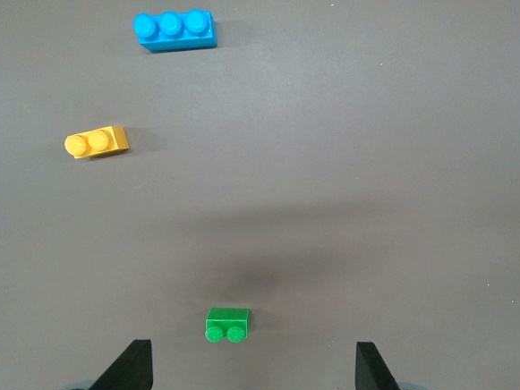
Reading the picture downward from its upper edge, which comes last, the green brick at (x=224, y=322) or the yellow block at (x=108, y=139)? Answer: the green brick
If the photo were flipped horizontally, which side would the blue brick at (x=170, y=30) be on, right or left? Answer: right
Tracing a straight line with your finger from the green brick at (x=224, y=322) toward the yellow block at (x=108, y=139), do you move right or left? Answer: left
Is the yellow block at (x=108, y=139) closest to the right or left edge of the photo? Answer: left
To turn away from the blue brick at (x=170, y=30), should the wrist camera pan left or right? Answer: right
